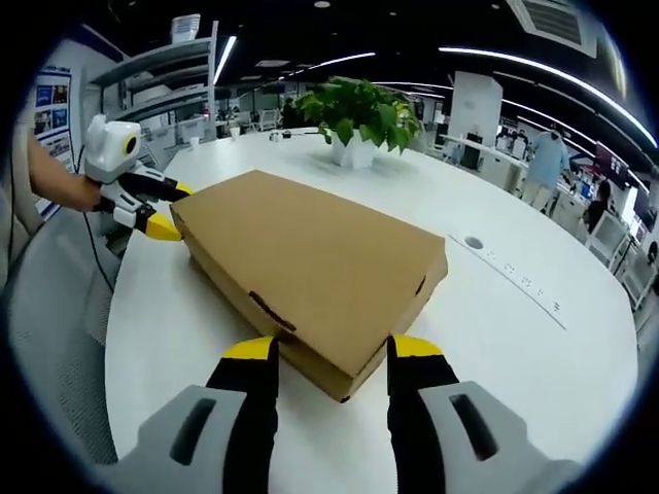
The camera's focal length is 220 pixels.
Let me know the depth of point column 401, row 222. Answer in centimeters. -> 18.7 centimeters.
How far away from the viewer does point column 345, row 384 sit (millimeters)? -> Maybe 93 millimeters.
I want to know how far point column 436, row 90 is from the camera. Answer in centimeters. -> I'd estimate 438.3 centimeters.
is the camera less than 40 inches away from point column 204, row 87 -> no
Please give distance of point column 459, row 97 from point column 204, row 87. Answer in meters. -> They're about 5.351 meters apart.
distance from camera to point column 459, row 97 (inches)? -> 146.1 inches from the camera.
